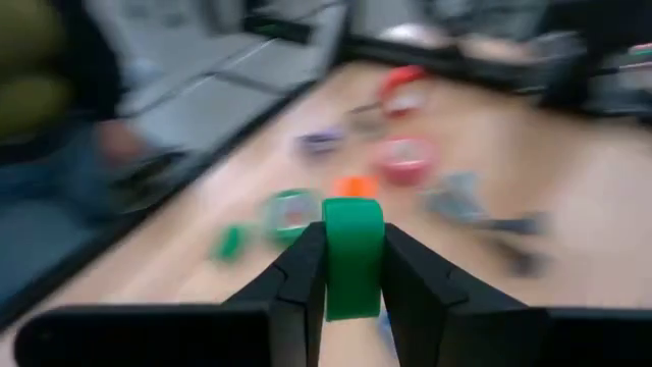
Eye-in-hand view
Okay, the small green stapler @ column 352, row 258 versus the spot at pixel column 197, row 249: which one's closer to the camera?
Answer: the small green stapler @ column 352, row 258
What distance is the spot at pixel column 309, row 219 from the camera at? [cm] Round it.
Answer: 32 cm
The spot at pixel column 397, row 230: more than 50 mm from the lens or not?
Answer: yes
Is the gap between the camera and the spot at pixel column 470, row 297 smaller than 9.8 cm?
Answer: yes
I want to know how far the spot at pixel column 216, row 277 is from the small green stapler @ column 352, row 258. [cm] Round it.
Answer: 24 cm
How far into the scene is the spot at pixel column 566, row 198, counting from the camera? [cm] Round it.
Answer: 34 cm
